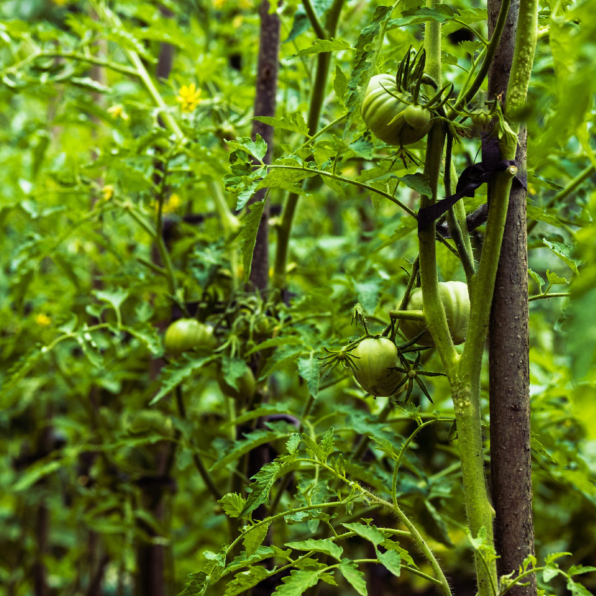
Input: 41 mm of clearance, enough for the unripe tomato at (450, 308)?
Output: Nope.
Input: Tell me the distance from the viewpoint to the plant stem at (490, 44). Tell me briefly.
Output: Approximately 766 mm.
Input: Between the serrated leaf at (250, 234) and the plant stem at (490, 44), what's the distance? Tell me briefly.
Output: That's roughly 257 mm.
